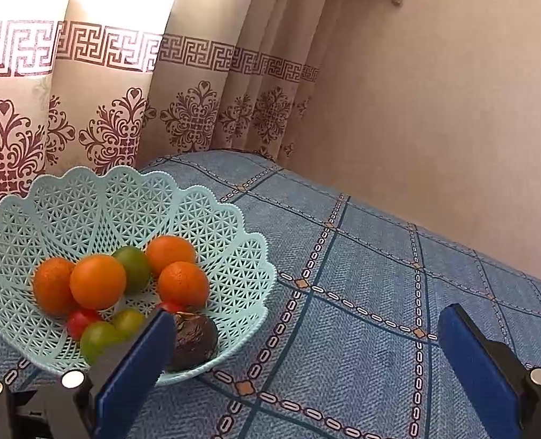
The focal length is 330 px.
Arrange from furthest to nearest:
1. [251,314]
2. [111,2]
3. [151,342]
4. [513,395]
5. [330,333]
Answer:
[111,2]
[330,333]
[251,314]
[151,342]
[513,395]

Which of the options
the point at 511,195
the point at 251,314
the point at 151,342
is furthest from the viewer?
the point at 511,195

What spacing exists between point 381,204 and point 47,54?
3.627 ft

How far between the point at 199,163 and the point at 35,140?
0.245m

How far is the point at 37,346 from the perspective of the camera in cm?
14.3

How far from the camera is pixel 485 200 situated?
0.986 metres

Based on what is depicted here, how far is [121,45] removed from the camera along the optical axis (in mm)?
314

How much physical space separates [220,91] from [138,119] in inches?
8.12

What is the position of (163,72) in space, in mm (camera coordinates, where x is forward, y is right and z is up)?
(503, -189, 248)

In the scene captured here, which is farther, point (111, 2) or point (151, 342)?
point (111, 2)

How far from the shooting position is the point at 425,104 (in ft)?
3.164

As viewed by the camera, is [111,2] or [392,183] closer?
[111,2]

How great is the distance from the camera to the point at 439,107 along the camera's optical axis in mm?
949

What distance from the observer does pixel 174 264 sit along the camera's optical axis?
22.7 centimetres

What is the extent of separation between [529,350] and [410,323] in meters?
0.177

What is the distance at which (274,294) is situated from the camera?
28.7 centimetres

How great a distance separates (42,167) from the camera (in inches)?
10.53

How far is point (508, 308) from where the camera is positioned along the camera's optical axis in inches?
14.15

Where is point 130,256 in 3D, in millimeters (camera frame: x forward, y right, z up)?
(224, -103, -27)

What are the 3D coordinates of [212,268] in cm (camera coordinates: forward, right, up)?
(26.9, -4.9, -4.0)

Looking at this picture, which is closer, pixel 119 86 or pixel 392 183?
pixel 119 86

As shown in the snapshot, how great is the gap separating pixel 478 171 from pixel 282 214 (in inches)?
35.93

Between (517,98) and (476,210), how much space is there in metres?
0.437
